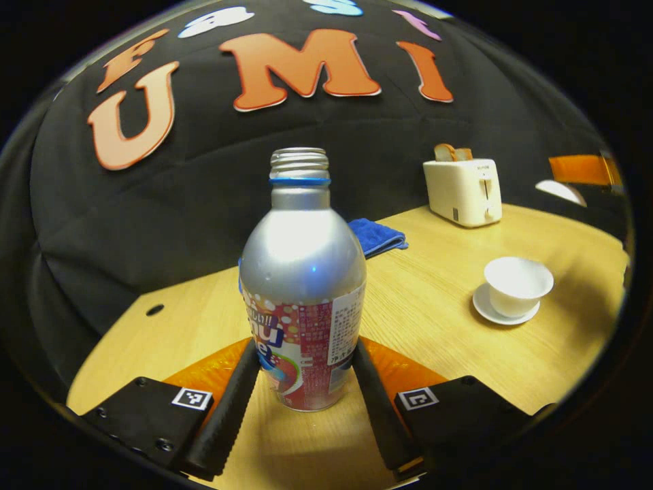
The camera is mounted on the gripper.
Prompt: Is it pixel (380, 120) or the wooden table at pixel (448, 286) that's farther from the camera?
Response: Pixel (380, 120).

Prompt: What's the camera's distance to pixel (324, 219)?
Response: 0.088 m.

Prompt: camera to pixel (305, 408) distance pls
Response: 0.108 m.

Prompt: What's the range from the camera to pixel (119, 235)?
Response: 0.310 m.

